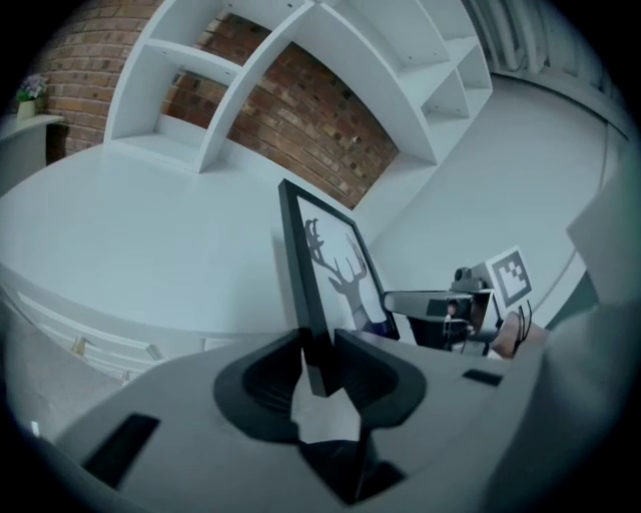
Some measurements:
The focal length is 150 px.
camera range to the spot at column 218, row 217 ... 22 cm.
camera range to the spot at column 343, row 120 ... 54 cm.
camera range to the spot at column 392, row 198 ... 65 cm.
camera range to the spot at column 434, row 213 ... 76 cm.
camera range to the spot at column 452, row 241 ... 66 cm.
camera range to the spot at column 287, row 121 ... 49 cm.
